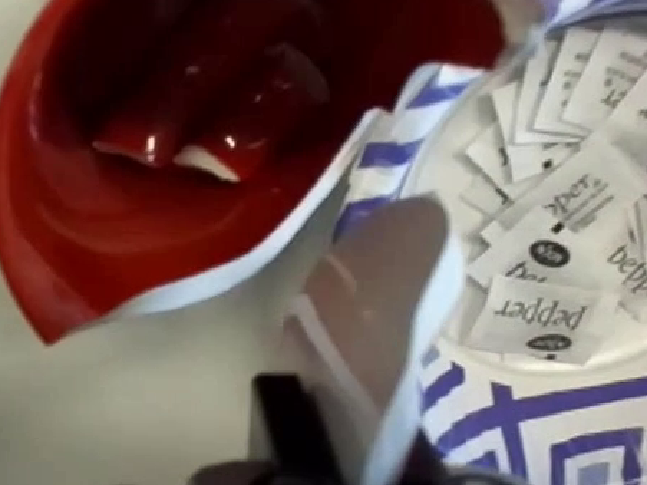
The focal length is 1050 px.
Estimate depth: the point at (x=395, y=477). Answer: About 13.7 centimeters.
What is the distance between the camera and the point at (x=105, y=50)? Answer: About 23.4 centimeters.
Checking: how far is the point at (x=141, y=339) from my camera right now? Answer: About 28.9 centimeters.
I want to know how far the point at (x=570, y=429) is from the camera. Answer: About 30.8 centimeters.
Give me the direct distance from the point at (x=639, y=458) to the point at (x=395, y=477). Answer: About 18.6 centimeters.
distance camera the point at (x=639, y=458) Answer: About 30.5 centimeters.
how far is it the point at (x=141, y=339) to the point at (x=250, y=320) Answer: About 3.1 centimeters.
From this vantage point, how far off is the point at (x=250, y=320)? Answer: About 29.5 centimeters.
